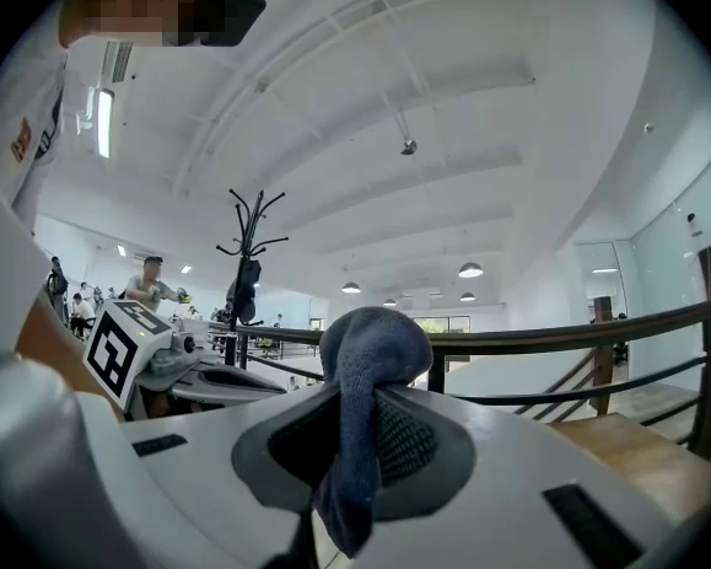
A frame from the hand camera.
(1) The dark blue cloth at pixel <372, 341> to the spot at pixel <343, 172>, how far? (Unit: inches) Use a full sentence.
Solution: The dark blue cloth at pixel <372, 341> and the spot at pixel <343, 172> are 164.7 inches apart.
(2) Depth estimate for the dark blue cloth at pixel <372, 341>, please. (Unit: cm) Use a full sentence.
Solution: The dark blue cloth at pixel <372, 341> sits 10.4 centimeters from the camera.
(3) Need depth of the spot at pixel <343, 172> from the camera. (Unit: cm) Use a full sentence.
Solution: Looking through the camera, the spot at pixel <343, 172> is about 354.9 centimeters away.
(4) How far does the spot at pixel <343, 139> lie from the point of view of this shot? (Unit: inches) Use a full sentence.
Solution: In camera coordinates, the spot at pixel <343, 139> has a depth of 112.5 inches.
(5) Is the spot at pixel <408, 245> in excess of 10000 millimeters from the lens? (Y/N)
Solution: N.
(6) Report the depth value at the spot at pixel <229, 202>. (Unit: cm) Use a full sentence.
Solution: The z-distance from the camera to the spot at pixel <229, 202> is 398.5 centimeters.
